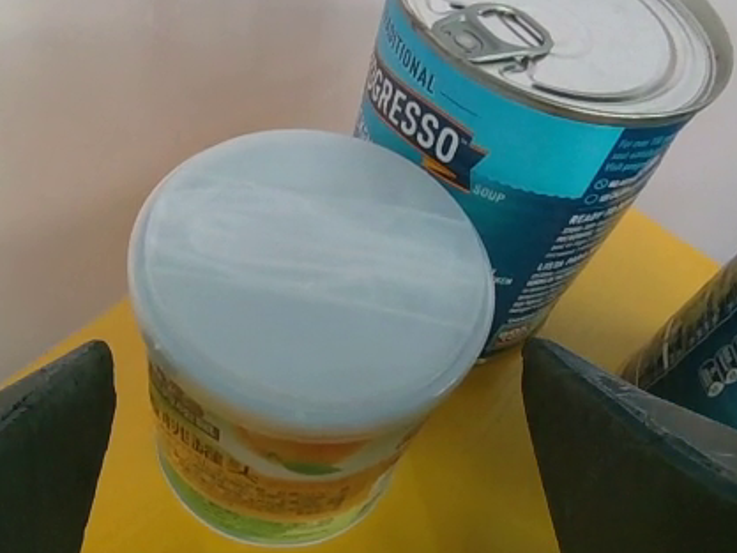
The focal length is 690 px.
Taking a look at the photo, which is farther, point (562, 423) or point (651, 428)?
point (562, 423)

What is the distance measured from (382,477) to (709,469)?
0.103 metres

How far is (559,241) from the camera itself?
0.595 ft

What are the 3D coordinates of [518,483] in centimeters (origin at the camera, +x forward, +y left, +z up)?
(21.4, -4.6, -6.4)

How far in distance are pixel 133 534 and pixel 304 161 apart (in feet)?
0.365

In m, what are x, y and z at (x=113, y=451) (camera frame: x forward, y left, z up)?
(0.193, 0.073, -0.050)

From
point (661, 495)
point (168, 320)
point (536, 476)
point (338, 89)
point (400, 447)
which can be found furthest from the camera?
point (338, 89)

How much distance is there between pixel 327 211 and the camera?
14.4 cm

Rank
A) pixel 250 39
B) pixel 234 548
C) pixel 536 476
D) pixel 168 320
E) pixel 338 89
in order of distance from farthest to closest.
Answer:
pixel 338 89
pixel 250 39
pixel 536 476
pixel 234 548
pixel 168 320

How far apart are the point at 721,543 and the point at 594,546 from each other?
0.126 ft

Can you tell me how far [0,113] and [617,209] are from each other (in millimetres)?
305

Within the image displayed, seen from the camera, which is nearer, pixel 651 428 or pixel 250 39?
pixel 651 428

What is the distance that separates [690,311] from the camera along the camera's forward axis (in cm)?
20.6

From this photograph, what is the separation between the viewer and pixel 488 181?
0.166 m

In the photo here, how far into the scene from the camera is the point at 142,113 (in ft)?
1.198

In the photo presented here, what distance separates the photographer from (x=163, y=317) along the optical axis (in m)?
0.125

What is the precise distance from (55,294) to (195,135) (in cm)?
17.0

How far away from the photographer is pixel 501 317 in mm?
209

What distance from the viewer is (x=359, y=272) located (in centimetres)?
13.8

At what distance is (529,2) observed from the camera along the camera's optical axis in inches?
6.87

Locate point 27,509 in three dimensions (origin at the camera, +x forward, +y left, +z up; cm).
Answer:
(10.3, 5.3, -3.6)

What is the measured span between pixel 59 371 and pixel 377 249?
6.5 cm

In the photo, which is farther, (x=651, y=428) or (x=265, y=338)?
(x=265, y=338)
